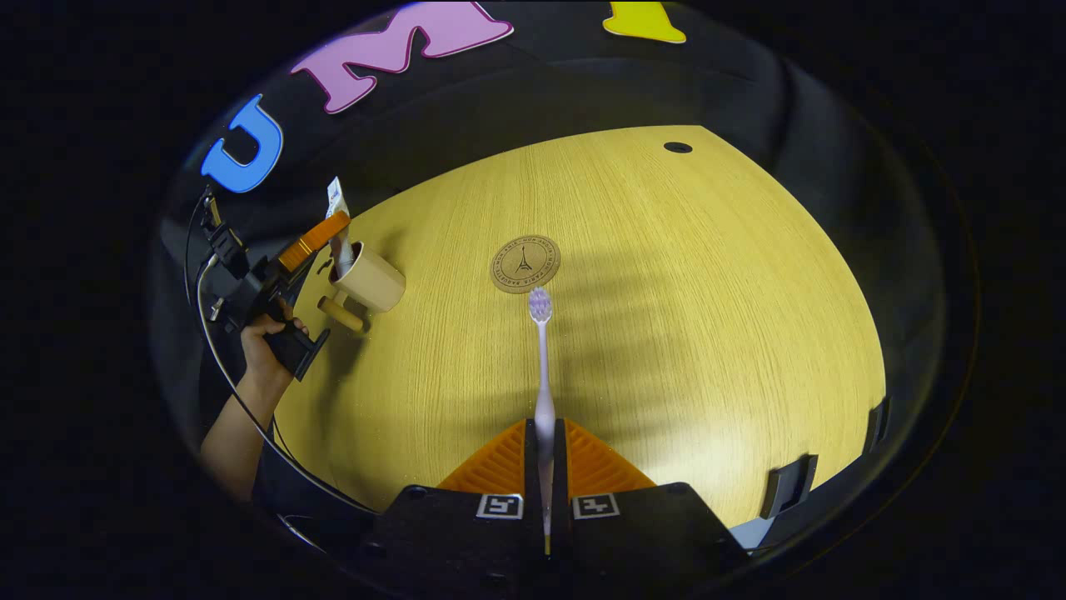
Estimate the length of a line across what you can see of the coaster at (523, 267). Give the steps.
True size ≈ 8.9 cm
Edges: (492, 278), (558, 249)
Apparent size = √((558 − 492)² + (278 − 249)²) = 72 px
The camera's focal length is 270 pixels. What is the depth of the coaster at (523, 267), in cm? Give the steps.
Distance from the camera = focal length × true size / apparent size = 270 × 8.9 / 72 = 33.4 cm
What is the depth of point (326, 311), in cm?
28.0
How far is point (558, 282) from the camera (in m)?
0.295
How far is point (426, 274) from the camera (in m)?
0.372
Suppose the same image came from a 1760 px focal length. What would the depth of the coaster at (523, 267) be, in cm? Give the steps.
Distance from the camera = focal length × true size / apparent size = 1760 × 8.9 / 72 = 217.6 cm
